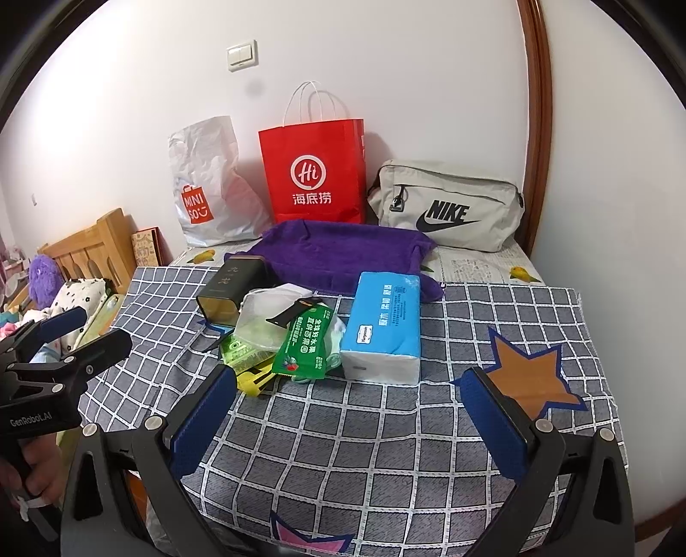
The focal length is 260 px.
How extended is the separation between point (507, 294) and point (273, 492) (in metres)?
0.445

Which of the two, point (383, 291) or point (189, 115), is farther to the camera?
point (189, 115)

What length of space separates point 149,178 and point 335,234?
2.457 feet

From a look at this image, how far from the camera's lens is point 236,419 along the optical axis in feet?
0.873

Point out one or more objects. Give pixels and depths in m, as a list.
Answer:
- blue tissue pack (383, 327): 0.297 m

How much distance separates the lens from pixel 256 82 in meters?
0.521

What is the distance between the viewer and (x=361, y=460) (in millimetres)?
220

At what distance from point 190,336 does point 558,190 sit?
2.926 ft

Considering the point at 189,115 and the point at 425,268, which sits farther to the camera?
the point at 189,115

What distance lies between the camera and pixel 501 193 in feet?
1.661

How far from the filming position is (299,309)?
339 millimetres

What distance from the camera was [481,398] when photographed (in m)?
0.084

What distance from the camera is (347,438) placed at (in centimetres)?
25.0

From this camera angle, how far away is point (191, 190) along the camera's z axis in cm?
51.3

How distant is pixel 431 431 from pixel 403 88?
0.718 m

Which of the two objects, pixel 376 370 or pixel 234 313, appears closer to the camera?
pixel 376 370

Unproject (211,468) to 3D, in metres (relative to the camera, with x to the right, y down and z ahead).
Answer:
(-0.147, 0.190, 0.207)

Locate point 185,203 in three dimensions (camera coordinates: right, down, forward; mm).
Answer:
(-414, -222, 549)
